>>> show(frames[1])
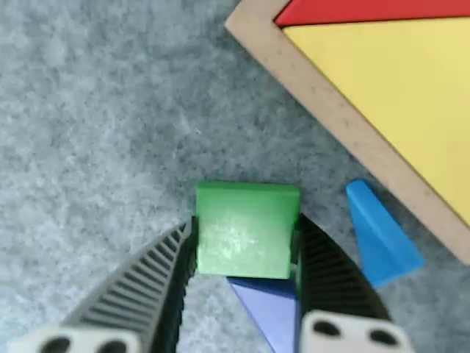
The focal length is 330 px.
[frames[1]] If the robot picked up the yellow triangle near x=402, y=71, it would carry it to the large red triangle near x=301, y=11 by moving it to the left in the frame.
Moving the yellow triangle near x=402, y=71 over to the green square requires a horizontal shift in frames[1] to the left.
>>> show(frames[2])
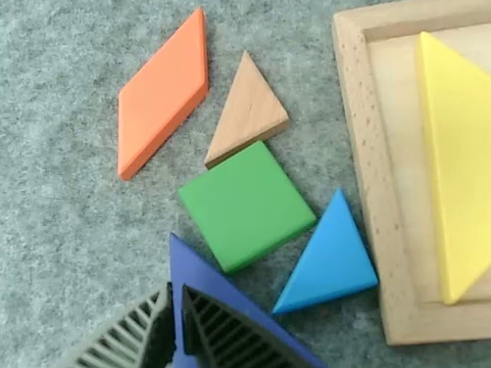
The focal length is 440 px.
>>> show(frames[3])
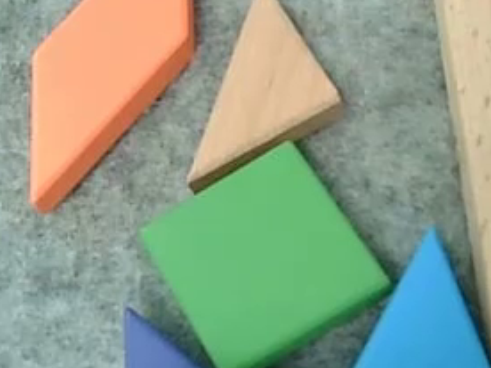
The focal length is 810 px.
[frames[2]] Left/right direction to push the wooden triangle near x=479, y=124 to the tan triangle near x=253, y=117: left.
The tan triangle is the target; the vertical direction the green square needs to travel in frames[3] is up.
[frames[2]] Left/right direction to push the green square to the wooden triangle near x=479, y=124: right.
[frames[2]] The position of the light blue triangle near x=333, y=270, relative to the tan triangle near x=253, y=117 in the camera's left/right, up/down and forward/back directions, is 22 millimeters right, 53 millimeters down and 24 millimeters back.
